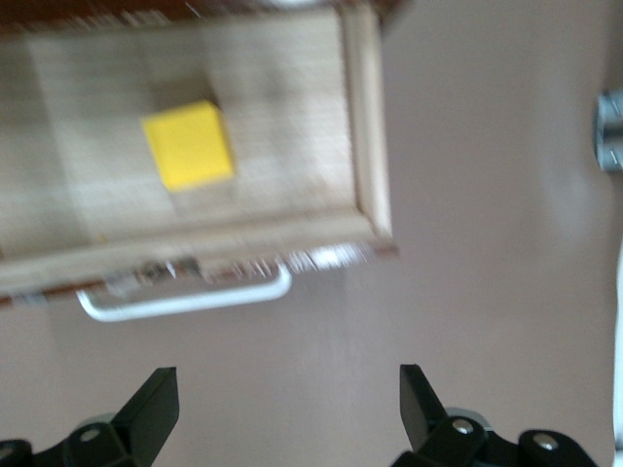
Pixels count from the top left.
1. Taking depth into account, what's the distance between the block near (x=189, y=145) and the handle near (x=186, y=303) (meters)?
My estimate is 0.128 m.
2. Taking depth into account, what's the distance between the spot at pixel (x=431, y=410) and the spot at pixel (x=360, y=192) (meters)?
My estimate is 0.215 m.
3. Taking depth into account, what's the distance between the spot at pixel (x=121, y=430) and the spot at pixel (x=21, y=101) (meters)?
My estimate is 0.287 m.
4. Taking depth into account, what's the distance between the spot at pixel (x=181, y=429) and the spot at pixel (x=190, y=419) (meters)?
My estimate is 0.017 m.
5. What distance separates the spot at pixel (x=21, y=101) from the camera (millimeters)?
The camera is 284 mm from the spot at pixel (x=21, y=101).
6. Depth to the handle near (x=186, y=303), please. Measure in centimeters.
That's 30.7 cm.
